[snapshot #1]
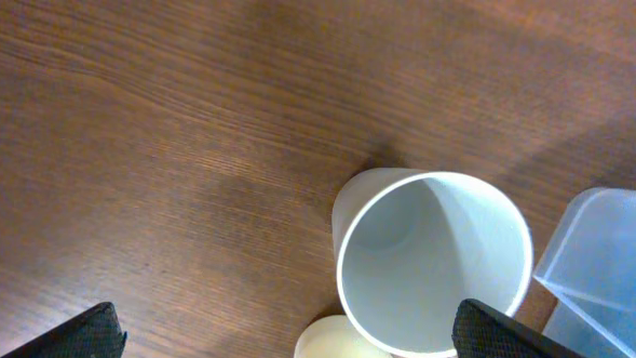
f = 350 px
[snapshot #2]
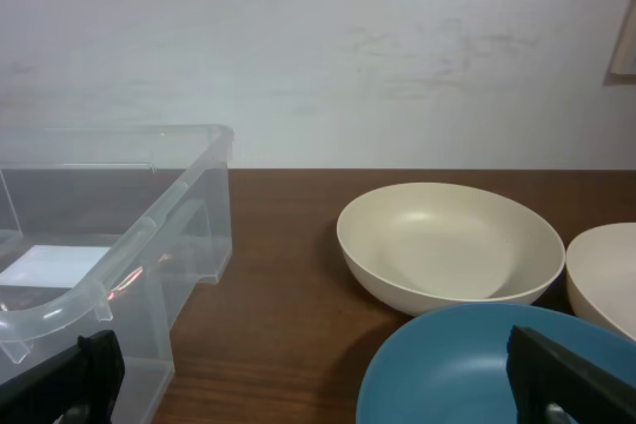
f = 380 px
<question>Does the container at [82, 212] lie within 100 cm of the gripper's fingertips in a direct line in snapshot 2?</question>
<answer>Yes.</answer>
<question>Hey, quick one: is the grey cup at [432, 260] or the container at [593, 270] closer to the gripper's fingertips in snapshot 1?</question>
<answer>The grey cup.</answer>
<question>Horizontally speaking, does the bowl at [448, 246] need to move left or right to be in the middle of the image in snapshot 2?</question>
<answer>Left.</answer>
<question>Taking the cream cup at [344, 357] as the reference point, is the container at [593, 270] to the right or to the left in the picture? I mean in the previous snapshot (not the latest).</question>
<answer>Right.</answer>
